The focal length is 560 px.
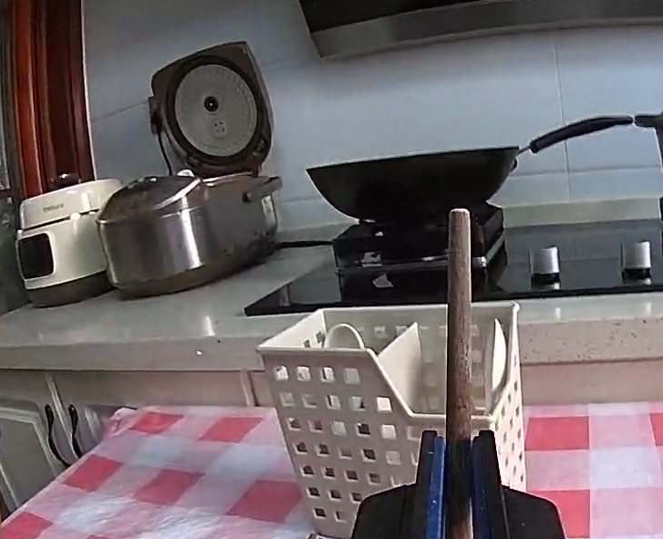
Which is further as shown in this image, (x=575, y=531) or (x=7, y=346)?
(x=7, y=346)

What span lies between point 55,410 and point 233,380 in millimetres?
392

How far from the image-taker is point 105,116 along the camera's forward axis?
4.599ft

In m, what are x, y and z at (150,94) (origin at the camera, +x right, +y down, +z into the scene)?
(-0.471, -0.437, 1.327)

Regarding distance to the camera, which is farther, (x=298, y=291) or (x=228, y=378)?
(x=298, y=291)

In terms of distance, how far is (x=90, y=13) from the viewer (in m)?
1.354

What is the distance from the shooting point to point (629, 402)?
18.37 inches

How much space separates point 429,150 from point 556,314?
2.181 ft

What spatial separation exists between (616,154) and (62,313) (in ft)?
3.555

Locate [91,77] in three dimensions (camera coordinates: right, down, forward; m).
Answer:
(-0.681, -0.526, 1.396)

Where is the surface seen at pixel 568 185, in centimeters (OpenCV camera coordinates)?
(44.3, -16.6, 99.6)

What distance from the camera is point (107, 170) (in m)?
1.436

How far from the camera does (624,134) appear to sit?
93.6cm

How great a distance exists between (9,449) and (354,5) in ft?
3.420

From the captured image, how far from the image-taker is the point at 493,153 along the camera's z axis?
697mm

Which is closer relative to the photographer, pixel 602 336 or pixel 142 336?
pixel 602 336

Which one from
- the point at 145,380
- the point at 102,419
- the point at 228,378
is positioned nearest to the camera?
the point at 228,378

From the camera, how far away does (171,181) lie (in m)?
0.906

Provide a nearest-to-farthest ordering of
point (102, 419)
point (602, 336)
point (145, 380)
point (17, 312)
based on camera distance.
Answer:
point (602, 336) < point (145, 380) < point (102, 419) < point (17, 312)

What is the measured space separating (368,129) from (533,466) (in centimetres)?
84.7

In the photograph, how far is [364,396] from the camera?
1.067ft

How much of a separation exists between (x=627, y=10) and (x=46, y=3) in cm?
146.0

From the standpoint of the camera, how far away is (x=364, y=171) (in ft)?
2.355
